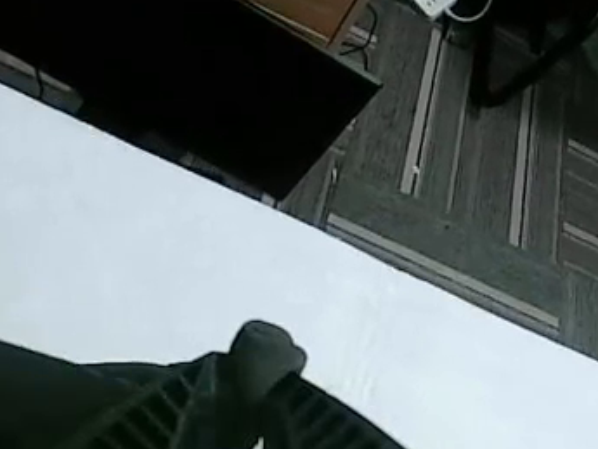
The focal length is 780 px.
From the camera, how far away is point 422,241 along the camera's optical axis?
1.334 m

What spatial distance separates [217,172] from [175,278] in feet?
2.782

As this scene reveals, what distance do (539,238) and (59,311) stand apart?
1248mm

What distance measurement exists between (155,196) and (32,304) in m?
0.079

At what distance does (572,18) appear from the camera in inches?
61.72

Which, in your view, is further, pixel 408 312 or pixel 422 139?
pixel 422 139

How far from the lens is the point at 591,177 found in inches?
62.63

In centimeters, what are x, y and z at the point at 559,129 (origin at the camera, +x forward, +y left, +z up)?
(163.0, -53.3, 19.5)

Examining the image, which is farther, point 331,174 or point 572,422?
point 331,174

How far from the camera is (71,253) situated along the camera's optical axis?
33.8 cm

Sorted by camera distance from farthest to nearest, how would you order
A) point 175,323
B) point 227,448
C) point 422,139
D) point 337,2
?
1. point 422,139
2. point 337,2
3. point 175,323
4. point 227,448

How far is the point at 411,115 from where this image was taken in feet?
4.869

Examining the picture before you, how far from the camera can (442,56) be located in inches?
63.22

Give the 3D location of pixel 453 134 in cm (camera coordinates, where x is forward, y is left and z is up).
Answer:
(150.1, -29.3, 17.0)

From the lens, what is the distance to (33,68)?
1.222m

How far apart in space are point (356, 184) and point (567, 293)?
1.418ft

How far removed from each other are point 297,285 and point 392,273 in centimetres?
5.6

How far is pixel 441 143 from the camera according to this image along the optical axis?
1474 mm

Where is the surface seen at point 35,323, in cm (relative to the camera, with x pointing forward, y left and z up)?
(31.7, 10.8, -4.0)

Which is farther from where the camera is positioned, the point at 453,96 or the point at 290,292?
the point at 453,96

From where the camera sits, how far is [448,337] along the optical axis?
391 mm

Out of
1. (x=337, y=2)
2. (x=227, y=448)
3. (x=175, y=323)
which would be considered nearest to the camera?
(x=227, y=448)

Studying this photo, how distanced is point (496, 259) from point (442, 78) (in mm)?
403
